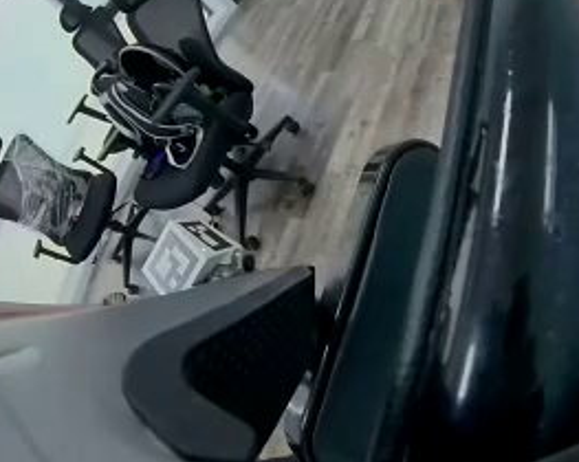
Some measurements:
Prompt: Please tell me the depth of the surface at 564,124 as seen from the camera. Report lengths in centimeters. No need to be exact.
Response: 4 cm

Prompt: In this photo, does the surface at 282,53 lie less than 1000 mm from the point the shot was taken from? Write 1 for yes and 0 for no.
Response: 0

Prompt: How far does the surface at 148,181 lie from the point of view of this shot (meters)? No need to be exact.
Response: 1.21 m

